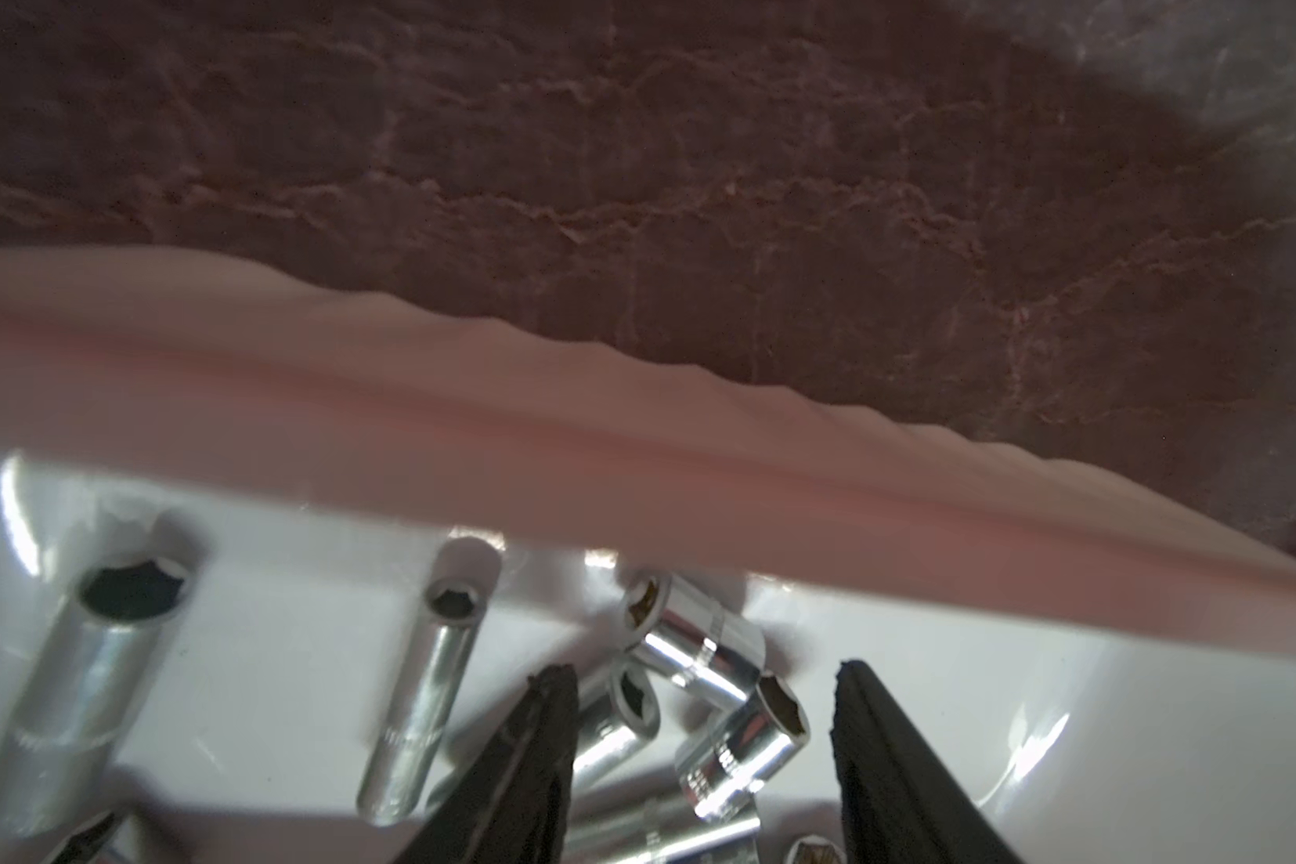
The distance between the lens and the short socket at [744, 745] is 0.110 m.
